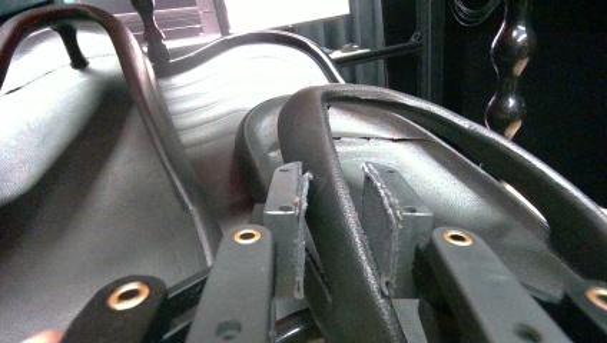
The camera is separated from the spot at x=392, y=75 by 1.39m.
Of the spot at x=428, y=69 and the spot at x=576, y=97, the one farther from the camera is the spot at x=428, y=69.
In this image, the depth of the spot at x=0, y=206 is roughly 0.14m.
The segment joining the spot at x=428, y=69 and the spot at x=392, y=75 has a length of 0.15m.
